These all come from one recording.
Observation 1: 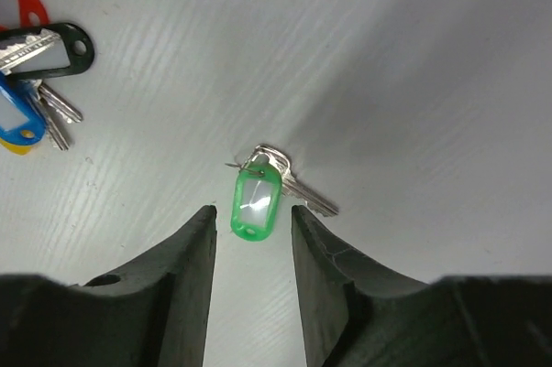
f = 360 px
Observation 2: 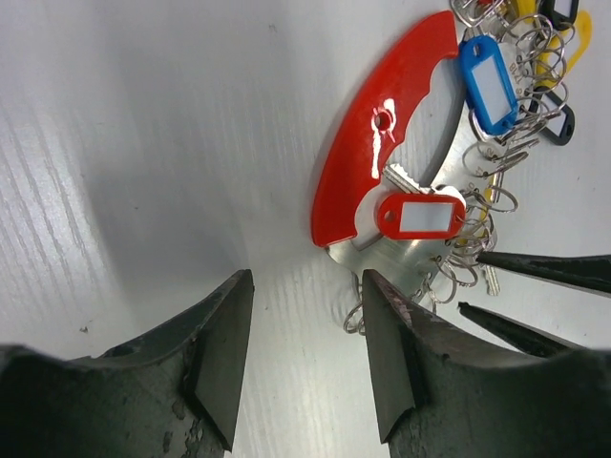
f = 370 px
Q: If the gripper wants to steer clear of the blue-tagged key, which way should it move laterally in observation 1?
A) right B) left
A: A
